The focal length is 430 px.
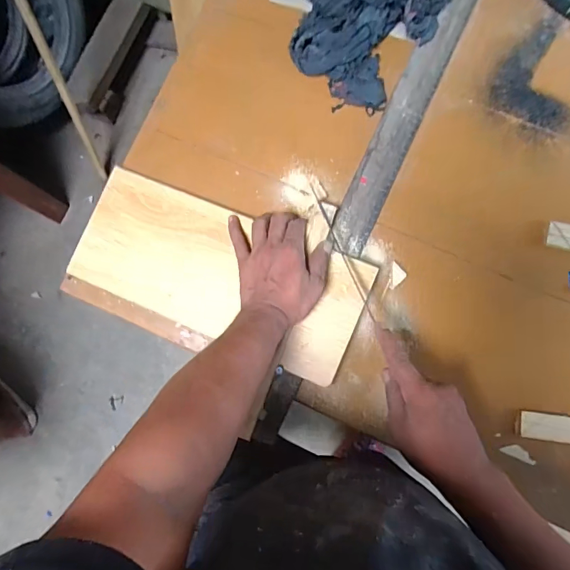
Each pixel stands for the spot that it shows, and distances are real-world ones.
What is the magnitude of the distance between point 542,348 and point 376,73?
40.6cm

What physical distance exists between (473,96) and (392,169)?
5.83 inches

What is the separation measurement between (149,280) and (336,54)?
14.96 inches

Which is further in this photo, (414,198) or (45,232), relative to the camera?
(45,232)

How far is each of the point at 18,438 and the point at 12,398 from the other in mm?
130

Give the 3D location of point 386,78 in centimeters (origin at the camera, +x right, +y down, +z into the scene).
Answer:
(13.3, -27.2, 58.4)

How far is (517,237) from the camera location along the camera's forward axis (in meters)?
0.542

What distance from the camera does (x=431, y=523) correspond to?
11.79 inches

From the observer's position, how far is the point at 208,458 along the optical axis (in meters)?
0.302

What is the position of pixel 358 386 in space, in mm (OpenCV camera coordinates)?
(91, 127, 533)

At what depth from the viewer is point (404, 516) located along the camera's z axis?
296 millimetres

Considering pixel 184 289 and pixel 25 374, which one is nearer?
pixel 184 289

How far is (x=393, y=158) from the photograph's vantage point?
1.828 feet

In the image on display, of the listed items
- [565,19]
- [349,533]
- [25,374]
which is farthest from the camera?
[25,374]

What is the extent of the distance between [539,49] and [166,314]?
0.593 metres

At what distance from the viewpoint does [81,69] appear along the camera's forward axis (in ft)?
4.258

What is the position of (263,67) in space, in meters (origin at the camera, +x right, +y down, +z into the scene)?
(-0.031, -0.296, 0.593)

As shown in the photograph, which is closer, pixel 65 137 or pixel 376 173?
pixel 376 173

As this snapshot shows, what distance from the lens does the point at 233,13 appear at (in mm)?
601

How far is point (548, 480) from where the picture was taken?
0.508 meters

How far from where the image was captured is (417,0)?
549mm

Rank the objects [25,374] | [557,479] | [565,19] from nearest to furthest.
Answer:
[557,479]
[565,19]
[25,374]
